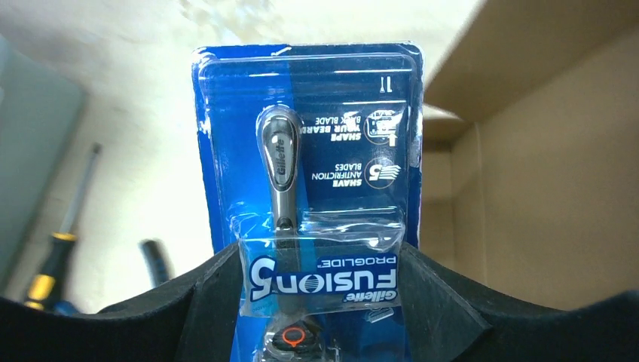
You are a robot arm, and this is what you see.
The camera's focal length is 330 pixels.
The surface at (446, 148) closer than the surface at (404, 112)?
No.
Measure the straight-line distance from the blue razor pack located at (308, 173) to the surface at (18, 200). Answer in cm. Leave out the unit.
34.0
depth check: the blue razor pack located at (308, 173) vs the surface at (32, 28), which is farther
surface at (32, 28)
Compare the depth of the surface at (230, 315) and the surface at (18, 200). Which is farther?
surface at (18, 200)
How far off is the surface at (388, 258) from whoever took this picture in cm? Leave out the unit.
14.3
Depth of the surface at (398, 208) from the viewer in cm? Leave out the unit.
14.6
